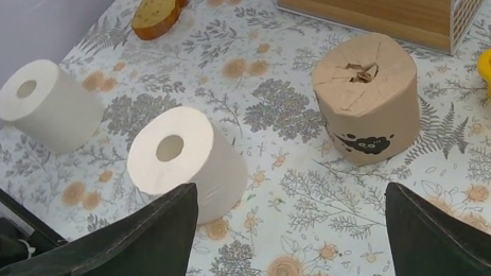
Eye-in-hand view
**Drawing a vertical divider line midway between the tan roll at (367, 98) and the white roll at (182, 158), which side of it is the white roll at (182, 158) on, left or right?**
left

**If this image were rotated 180 degrees, on which side of the white roll at (182, 158) would the tan roll at (367, 98) be, left or right?**
left

